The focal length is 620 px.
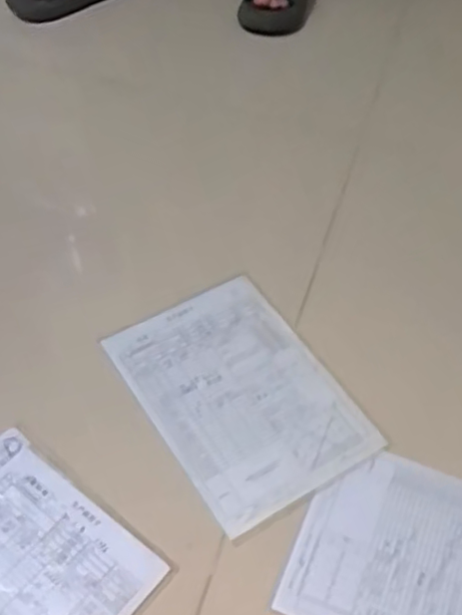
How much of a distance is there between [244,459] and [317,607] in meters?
0.172

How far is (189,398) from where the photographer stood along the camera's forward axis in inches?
27.82

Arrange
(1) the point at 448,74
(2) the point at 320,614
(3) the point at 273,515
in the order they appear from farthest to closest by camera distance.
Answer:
1. (1) the point at 448,74
2. (3) the point at 273,515
3. (2) the point at 320,614

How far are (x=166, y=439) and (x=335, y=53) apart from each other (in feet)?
3.114

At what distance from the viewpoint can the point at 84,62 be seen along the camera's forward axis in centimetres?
135.9

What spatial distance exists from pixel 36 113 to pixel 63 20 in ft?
1.233

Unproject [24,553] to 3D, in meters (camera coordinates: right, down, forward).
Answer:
(-0.203, 0.243, 0.587)

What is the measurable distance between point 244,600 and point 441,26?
1182mm

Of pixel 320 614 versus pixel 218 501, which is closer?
pixel 320 614

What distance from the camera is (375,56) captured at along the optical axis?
1233 mm

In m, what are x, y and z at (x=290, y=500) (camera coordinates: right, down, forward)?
(0.063, 0.203, 0.627)

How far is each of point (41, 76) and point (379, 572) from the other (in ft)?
3.926

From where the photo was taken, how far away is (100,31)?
1.285 m

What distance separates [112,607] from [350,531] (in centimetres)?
24.7

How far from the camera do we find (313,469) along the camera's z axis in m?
0.652

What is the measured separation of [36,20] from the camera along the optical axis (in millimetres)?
1163

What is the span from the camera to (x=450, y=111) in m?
1.302

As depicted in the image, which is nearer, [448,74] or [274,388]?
[274,388]

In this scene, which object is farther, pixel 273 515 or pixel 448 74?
pixel 448 74

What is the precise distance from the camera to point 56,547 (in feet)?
1.940

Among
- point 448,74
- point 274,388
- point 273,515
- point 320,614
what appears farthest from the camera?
point 448,74

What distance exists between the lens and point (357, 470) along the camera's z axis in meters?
0.651

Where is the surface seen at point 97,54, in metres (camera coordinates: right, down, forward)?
(-0.267, -0.496, 1.352)
